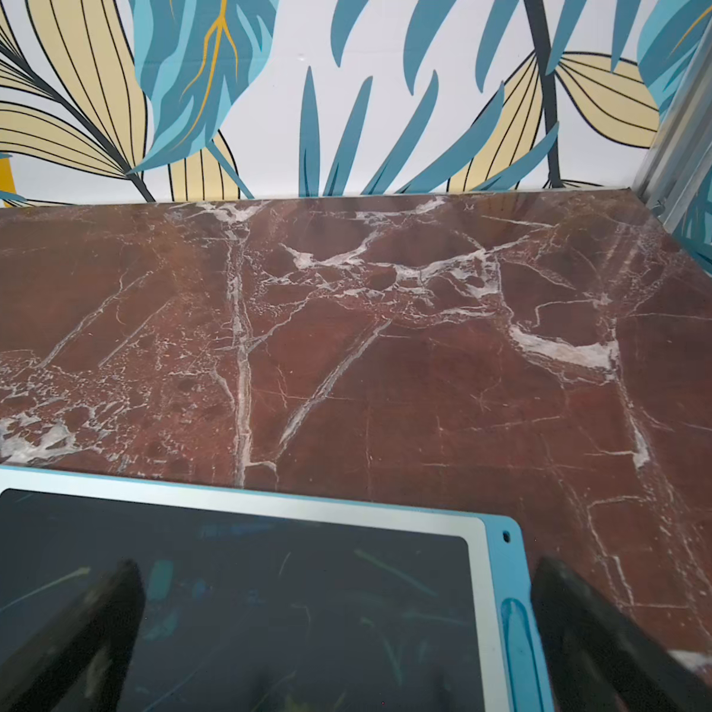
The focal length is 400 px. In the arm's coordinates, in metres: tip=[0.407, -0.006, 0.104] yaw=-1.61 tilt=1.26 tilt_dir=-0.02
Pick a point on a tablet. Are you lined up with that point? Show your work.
Tablet: at (310, 604)
Where the gripper would land, going straight down: (344, 659)
Offset right in the picture ≈ -0.015 m
Offset up in the picture ≈ 0.018 m
Picture right, in the arm's axes = (cos(yaw), sin(yaw)) = (cos(-1.61), sin(-1.61)) = (-0.039, -0.999)
Picture up, in the arm's axes = (-sin(yaw), cos(yaw)) = (0.999, -0.039)
Move = offset right * picture right + offset up * picture up = -0.015 * (-0.039, -0.999) + 0.018 * (0.999, -0.039) = (0.019, 0.014) m
New position = tip + move = (0.407, -0.006) + (0.019, 0.014) = (0.426, 0.008) m
Distance to move = sqrt(0.019^2 + 0.014^2) = 0.024 m
Lined up (within 0.02 m)? 0.024 >= 0.02, so no
